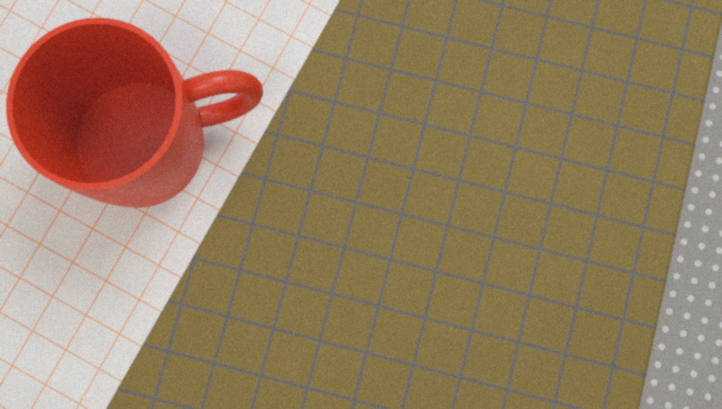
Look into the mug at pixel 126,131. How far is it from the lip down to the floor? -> 0.075 metres
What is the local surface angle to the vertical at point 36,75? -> 1°
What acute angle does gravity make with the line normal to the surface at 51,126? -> 87°
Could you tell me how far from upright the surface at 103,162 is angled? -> 90°
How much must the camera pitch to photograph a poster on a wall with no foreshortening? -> 81°
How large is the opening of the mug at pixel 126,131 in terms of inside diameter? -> 0.065 metres
